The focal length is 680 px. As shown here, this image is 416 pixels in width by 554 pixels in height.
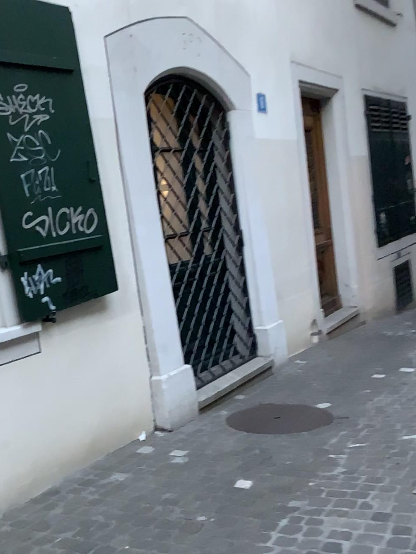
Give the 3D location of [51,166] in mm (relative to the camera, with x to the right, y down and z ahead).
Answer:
(-855, -602, 3713)

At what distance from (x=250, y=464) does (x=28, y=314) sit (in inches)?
57.3

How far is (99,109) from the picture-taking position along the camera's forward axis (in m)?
4.18

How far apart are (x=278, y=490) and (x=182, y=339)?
1.67m

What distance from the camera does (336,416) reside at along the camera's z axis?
4509 millimetres

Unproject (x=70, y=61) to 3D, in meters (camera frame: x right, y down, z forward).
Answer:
(-0.78, -1.23, 3.88)

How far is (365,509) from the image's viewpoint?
3.02 metres

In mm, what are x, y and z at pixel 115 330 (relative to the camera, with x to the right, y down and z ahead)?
(-576, 331, 4228)

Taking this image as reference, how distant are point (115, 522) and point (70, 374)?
1012mm

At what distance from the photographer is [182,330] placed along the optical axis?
4.82 meters

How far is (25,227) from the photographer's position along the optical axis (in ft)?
11.6

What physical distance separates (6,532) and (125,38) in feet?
10.1

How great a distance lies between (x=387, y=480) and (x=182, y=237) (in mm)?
2286

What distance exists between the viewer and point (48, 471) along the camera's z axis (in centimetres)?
364

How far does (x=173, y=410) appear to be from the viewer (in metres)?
4.61

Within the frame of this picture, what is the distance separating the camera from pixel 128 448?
4152 millimetres

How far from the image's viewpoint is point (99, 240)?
4004 millimetres
